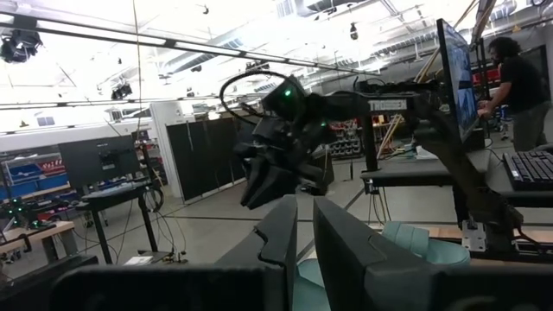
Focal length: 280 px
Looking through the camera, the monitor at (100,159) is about 2768 mm away.
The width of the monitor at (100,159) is 410 mm.
